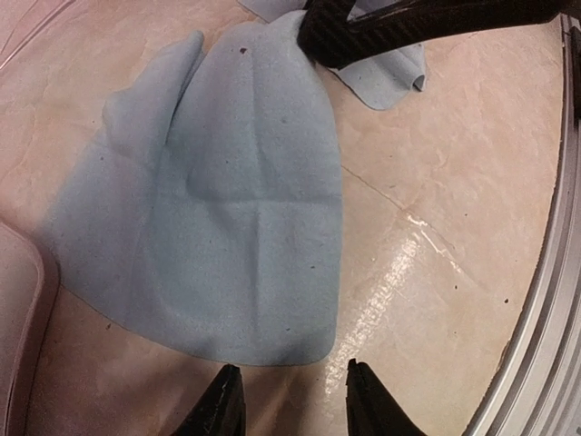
### Where along the depth axis is the surface at (273, 408), counting from the camera? Tell me briefly.
10.9 centimetres from the camera.

### From the viewpoint of this shot, is the surface at (468, 152) under 20 centimetres away?
yes

### Work out how far the surface at (49, 144) is from the surface at (340, 360). Tell me briefly.
About 16.4 centimetres.

